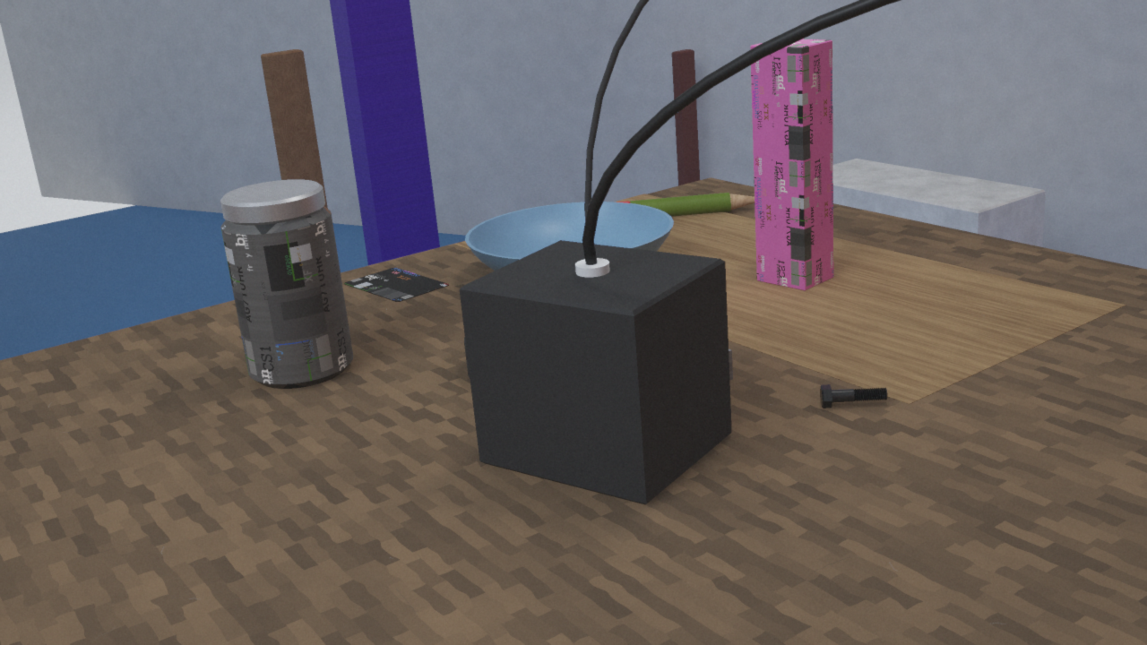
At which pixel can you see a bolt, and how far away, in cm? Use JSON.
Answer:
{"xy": [849, 395], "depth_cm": 71.3}

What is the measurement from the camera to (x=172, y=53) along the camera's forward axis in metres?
4.730

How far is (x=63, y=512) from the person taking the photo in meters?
0.669

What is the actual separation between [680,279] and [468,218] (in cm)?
364.6

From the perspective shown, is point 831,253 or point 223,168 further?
point 223,168

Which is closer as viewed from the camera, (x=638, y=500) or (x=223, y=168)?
(x=638, y=500)

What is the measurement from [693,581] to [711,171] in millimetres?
3194

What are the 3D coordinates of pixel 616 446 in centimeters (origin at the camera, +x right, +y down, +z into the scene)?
(2.3, 6.5, 61.9)

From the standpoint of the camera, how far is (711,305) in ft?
2.131

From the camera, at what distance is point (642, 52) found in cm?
365.4

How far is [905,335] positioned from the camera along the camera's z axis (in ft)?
2.681

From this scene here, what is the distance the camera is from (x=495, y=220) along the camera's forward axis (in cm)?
104.8

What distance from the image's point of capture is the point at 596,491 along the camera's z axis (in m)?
0.638

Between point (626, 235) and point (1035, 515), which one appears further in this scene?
point (626, 235)

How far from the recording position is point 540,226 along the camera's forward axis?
107.0cm

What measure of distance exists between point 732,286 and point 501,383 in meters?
0.344

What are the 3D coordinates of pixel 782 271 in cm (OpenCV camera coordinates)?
(16.5, -4.0, 93.1)

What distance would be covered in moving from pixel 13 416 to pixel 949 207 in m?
2.153

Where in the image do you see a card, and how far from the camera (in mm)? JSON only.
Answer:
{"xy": [396, 284], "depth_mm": 1021}
